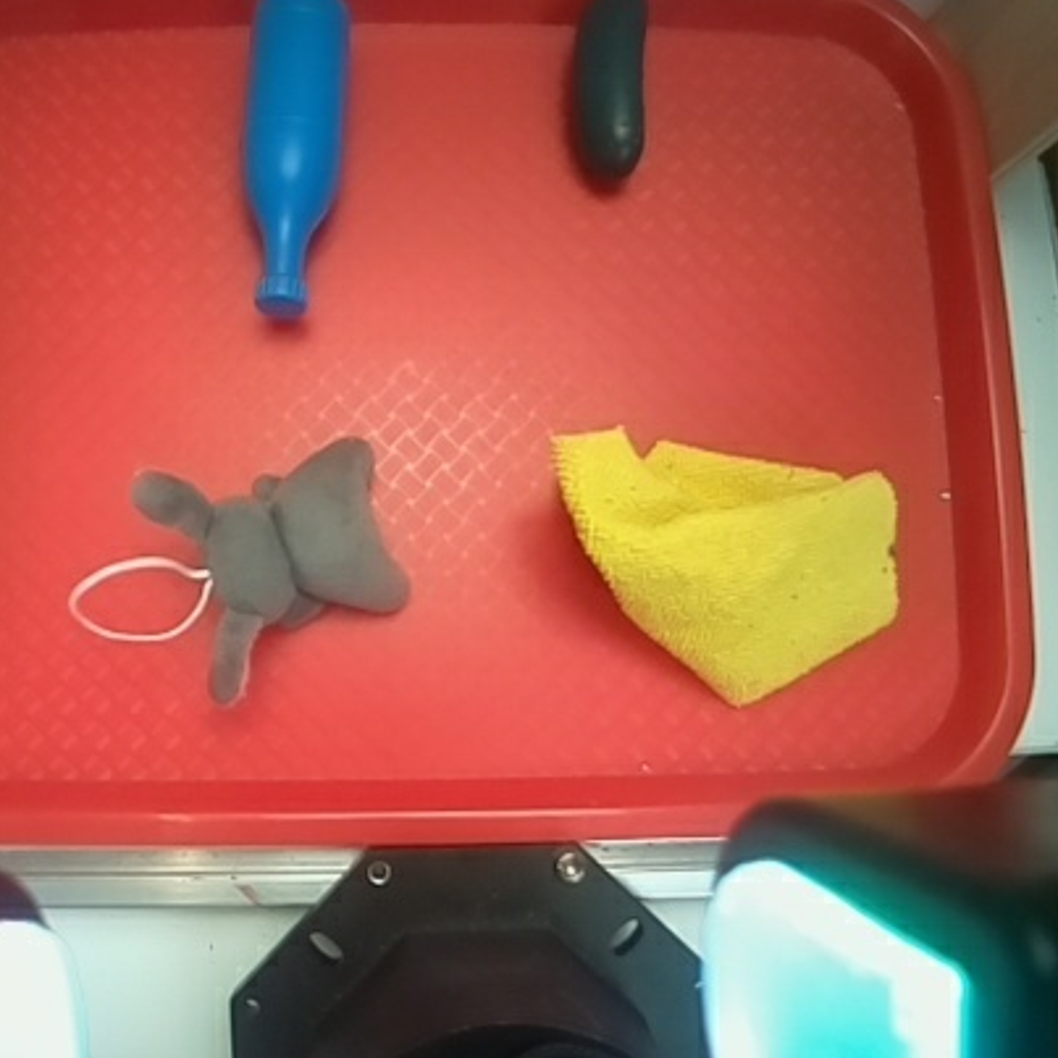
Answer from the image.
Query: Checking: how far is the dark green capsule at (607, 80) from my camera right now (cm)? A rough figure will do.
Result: 27cm.
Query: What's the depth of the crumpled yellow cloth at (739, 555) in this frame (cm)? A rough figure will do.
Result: 24cm.
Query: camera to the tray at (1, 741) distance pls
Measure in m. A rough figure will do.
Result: 0.28m.
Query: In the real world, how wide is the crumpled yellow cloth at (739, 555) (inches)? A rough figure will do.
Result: 3in.
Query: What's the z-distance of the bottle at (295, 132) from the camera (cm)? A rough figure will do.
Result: 27cm.
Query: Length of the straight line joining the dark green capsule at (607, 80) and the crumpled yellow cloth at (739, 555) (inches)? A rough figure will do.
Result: 6in.
